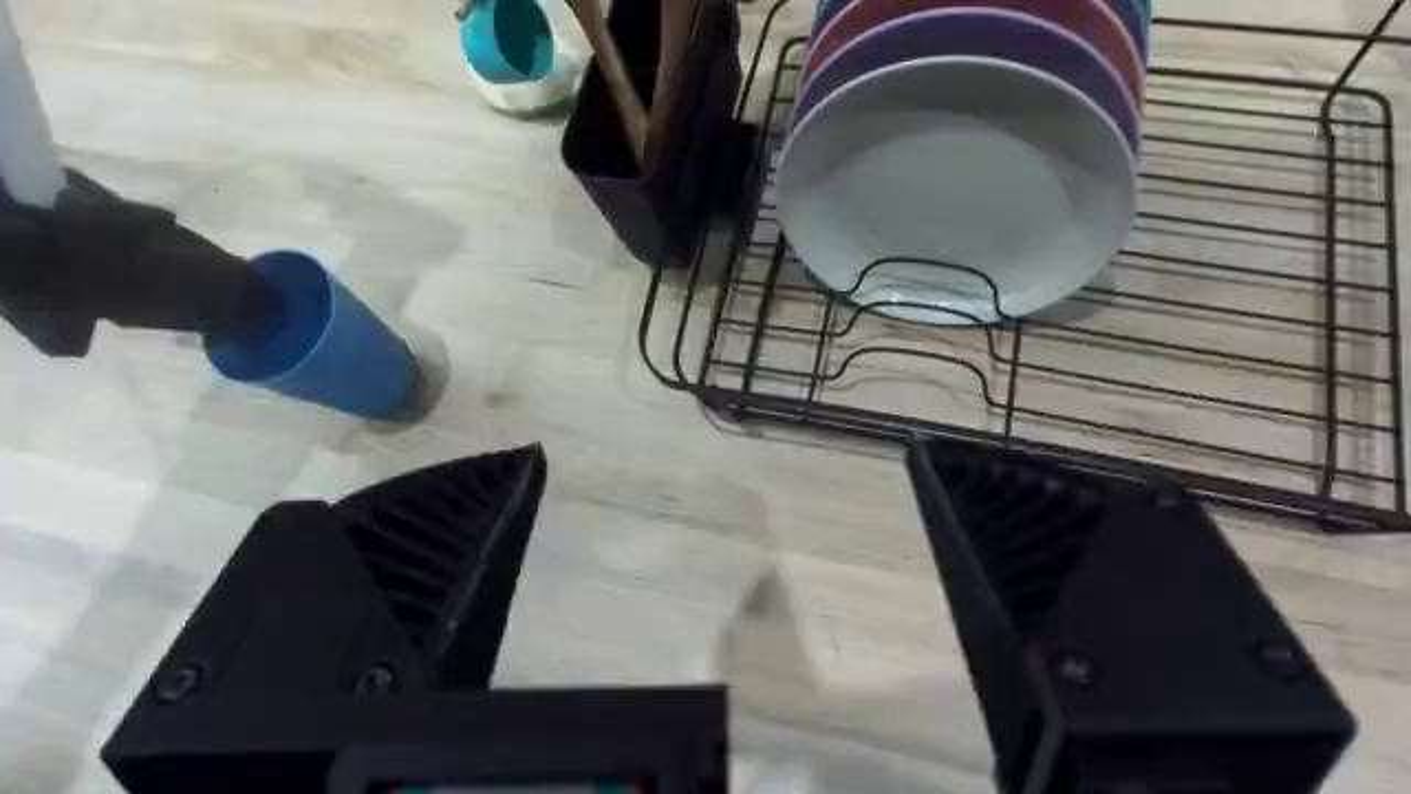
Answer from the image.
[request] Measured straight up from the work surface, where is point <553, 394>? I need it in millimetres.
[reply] 0 millimeters
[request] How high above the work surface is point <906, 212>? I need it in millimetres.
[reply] 65 millimeters
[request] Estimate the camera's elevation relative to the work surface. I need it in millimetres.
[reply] 456 millimeters
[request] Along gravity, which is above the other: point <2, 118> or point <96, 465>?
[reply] Point <2, 118>
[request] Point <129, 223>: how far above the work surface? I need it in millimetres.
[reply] 191 millimeters
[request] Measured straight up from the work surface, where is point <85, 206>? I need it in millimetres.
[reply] 203 millimeters
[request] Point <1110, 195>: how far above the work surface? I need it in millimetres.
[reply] 102 millimeters
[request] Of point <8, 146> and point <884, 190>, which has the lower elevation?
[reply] Point <884, 190>
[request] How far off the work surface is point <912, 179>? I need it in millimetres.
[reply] 86 millimeters
